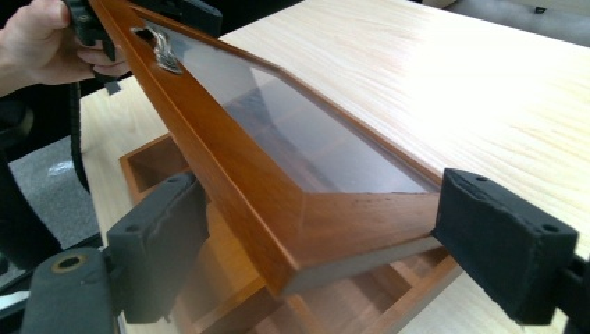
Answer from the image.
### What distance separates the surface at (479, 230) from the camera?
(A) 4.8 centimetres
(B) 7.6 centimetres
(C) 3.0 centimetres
B

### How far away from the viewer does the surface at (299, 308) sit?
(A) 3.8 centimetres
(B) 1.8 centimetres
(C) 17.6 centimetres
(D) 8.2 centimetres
C

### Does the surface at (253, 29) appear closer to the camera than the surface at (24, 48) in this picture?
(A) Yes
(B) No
B

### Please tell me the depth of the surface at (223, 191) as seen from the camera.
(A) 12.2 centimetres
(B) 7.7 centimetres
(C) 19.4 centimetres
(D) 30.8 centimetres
B

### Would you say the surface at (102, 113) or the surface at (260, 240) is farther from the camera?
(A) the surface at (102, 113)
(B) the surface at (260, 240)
A

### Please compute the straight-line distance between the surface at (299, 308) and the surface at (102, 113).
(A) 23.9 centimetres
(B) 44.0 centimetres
B

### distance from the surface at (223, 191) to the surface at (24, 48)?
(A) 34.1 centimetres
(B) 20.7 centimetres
A

